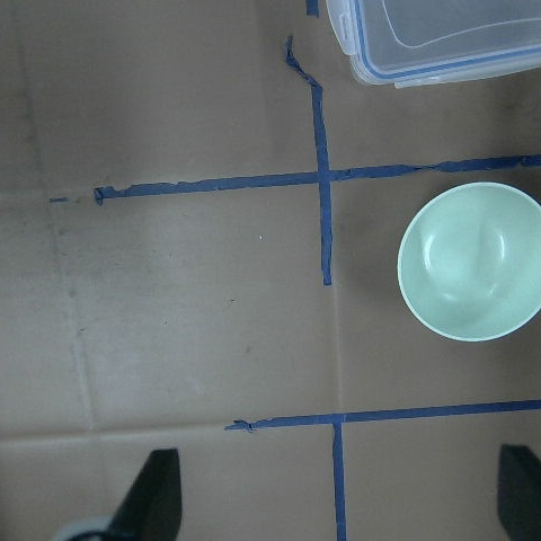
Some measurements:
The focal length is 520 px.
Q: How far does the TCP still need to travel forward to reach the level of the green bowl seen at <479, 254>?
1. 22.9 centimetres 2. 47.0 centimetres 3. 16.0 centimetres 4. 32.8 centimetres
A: 4.
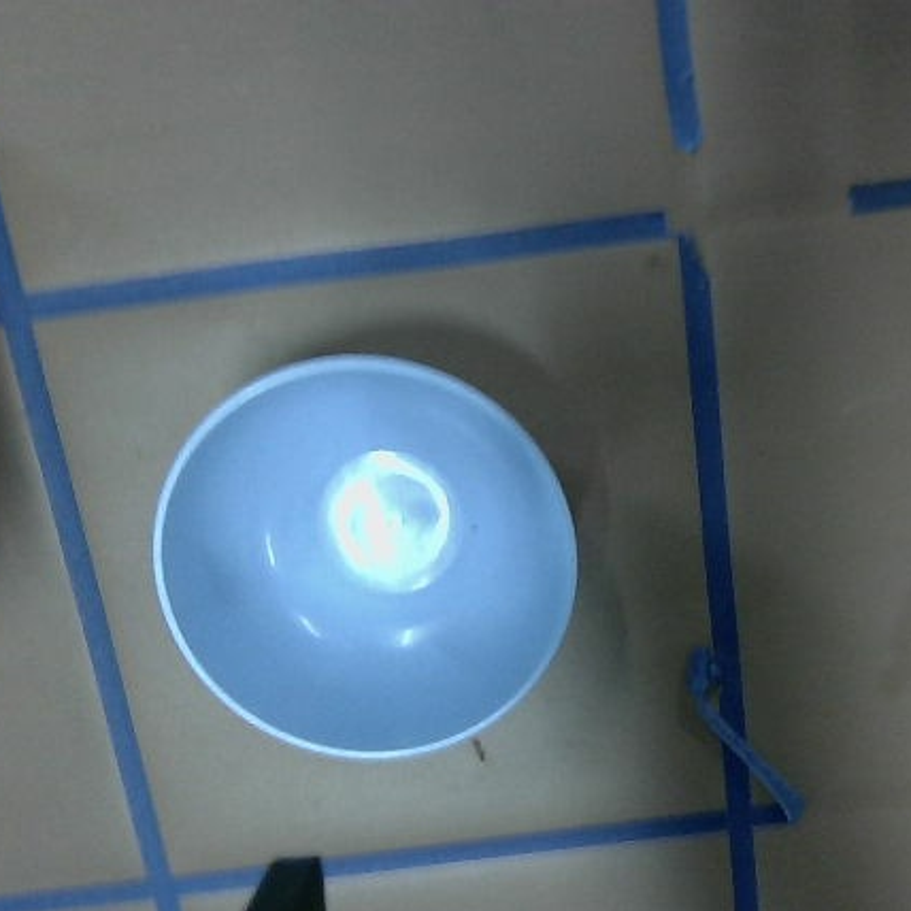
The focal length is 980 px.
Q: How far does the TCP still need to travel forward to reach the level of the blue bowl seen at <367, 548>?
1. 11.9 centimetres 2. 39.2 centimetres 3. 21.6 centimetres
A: 3.
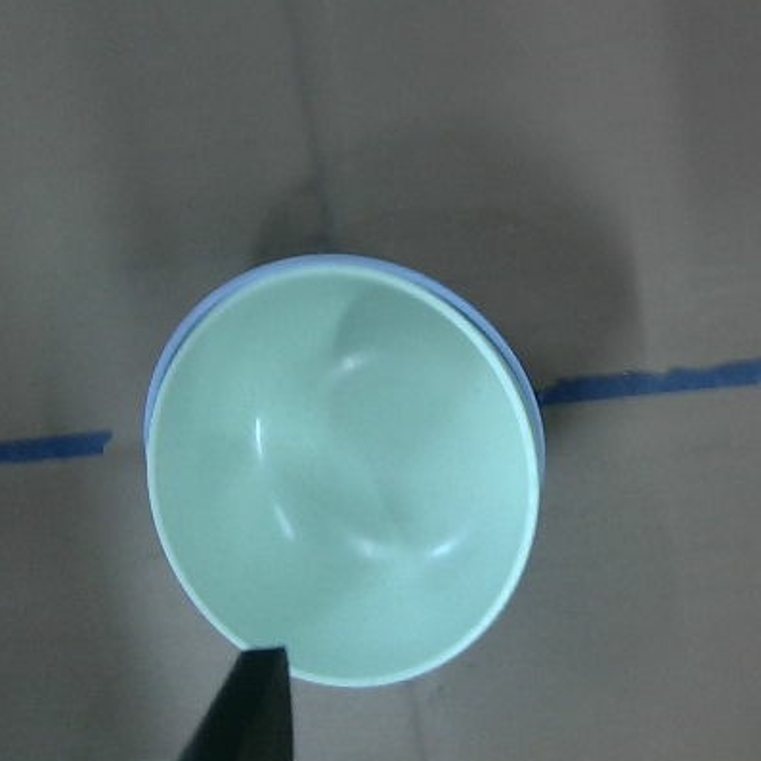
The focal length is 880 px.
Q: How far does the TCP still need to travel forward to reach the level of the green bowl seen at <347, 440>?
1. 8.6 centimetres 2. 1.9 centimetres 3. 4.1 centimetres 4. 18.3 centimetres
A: 4.
